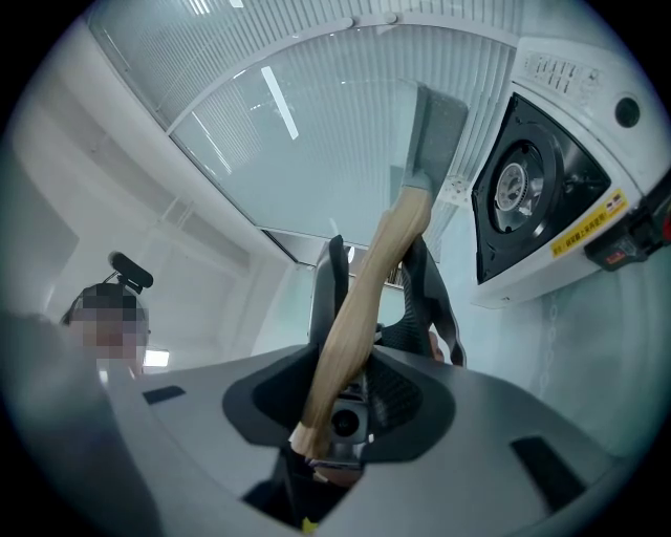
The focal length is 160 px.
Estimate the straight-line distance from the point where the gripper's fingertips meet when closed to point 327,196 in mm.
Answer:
834

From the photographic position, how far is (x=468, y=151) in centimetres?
35.4

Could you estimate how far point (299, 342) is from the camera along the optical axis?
1.983 m

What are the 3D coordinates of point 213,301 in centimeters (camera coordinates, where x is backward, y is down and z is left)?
(-226.6, 57.9, 215.4)

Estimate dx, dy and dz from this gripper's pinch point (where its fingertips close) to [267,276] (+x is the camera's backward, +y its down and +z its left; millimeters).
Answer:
(-2508, 97, 1231)

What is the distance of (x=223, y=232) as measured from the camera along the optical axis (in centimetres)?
212.3

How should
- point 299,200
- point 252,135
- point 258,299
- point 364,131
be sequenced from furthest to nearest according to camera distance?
1. point 258,299
2. point 299,200
3. point 252,135
4. point 364,131

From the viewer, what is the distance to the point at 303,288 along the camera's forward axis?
7.328 ft

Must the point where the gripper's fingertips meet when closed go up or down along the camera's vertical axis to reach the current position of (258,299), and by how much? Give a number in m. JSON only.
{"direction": "down", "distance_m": 0.489}

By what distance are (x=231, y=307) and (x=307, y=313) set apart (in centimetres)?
161.2

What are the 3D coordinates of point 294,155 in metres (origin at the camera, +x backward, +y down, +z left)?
(-0.609, -0.503, 0.201)

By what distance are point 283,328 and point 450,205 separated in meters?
2.284

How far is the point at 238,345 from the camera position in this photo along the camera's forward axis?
89.16 inches

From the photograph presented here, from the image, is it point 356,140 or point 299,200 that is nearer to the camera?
point 356,140

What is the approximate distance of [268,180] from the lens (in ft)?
2.686

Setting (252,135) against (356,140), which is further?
(252,135)

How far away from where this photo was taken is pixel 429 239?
33.68 inches

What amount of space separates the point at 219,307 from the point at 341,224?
2751 mm

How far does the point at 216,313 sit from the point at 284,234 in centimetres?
197.4

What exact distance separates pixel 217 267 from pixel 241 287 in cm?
59.6

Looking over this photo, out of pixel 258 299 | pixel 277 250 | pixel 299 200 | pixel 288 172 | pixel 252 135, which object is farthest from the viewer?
pixel 258 299

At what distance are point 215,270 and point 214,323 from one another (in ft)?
3.221

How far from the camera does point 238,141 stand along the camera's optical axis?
0.572 meters

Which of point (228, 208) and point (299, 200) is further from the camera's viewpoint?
point (228, 208)

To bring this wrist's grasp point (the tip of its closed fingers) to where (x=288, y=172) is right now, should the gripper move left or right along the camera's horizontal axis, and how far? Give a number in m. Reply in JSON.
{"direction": "left", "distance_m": 0.249}

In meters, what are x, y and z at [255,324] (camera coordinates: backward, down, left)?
(-2.342, 0.935, 1.375)

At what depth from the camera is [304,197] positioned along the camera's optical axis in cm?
88.1
